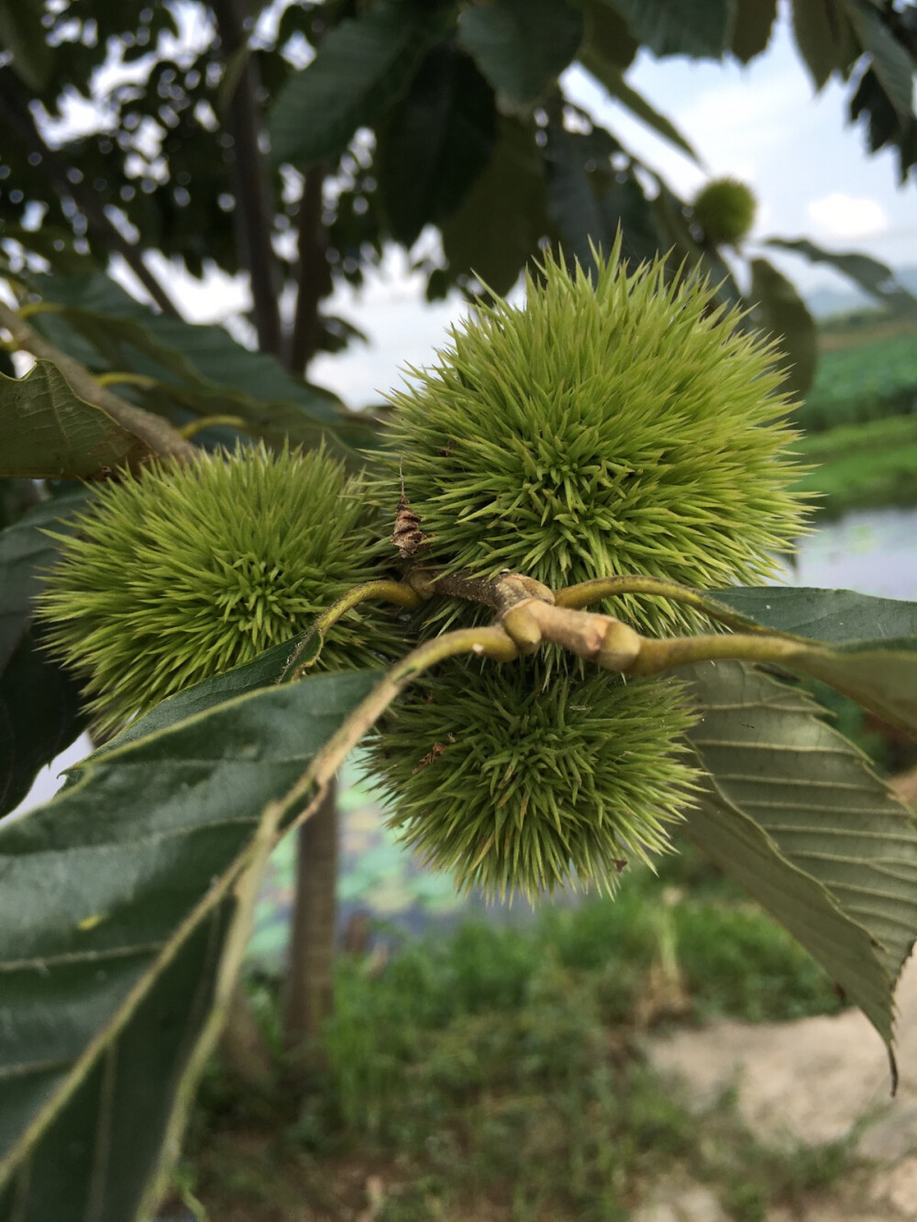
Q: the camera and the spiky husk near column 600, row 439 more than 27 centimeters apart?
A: No
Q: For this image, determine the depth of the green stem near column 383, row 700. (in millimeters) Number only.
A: 168
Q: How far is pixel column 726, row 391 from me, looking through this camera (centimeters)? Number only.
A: 20.3
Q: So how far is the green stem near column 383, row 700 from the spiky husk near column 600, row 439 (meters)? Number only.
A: 0.060
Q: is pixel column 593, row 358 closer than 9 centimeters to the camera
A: No
